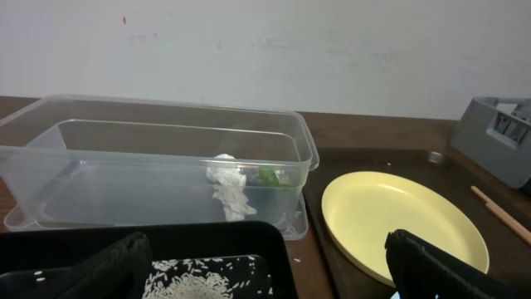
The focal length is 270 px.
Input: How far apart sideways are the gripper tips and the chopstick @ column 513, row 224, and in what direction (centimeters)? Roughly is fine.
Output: Best guess: 33 cm to the right.
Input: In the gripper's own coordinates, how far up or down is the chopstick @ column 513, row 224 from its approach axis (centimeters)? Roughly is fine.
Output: Shift 17 cm down.
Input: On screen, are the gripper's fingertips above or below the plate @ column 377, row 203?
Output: The gripper's fingertips appear below the plate @ column 377, row 203 in the picture.
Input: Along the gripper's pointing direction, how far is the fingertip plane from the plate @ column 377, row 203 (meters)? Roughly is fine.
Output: Still 0.23 m.
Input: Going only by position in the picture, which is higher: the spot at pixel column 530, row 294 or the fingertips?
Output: In the picture, the fingertips appear higher than the spot at pixel column 530, row 294.
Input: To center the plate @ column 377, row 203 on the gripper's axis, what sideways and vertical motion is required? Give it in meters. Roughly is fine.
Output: Move 0.15 m to the right and 0.15 m down.
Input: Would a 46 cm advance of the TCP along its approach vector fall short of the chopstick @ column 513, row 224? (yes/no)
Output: No
